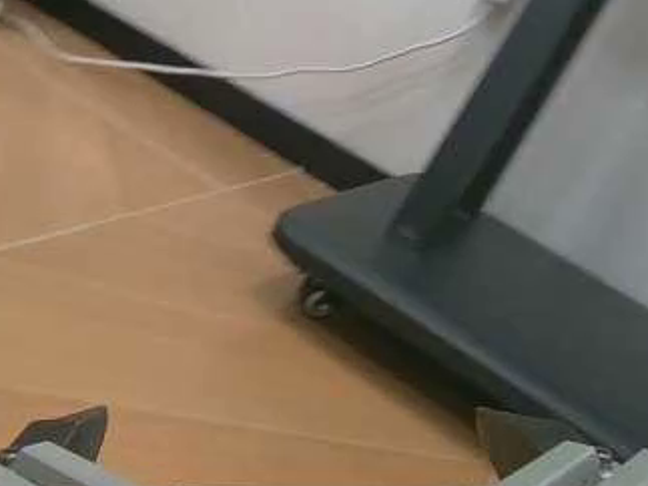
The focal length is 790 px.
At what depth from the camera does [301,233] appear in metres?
0.66

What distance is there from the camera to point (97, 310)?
569mm

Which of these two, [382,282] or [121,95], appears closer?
[382,282]

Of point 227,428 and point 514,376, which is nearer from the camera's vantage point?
point 227,428

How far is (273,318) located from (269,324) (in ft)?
0.05

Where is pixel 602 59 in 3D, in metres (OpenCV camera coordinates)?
(0.333, -0.221, 0.972)

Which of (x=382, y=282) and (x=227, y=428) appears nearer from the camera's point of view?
(x=227, y=428)

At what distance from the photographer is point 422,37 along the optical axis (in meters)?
1.04

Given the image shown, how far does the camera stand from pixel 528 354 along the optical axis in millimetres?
652

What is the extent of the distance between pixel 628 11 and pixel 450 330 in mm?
538

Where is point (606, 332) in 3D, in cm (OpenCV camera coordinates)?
(27.9, 8.9, 80.5)

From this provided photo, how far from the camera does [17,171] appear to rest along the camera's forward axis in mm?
705

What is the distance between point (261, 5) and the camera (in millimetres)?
1111

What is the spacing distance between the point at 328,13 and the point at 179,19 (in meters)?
0.24

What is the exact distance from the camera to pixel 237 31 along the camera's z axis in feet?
3.72

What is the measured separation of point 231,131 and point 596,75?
49.3cm

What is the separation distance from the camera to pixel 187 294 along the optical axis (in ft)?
2.16
